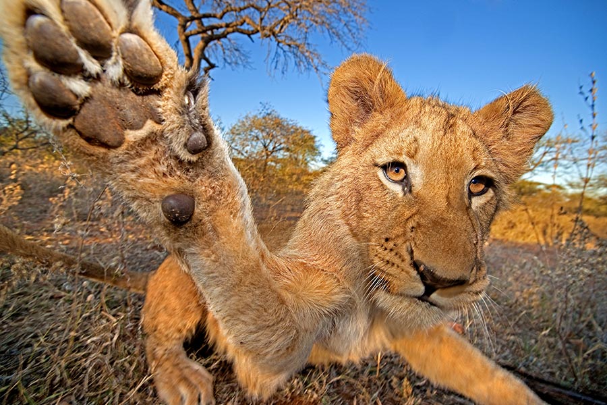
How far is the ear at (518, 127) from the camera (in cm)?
38.5
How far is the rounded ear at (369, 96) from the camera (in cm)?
38.5
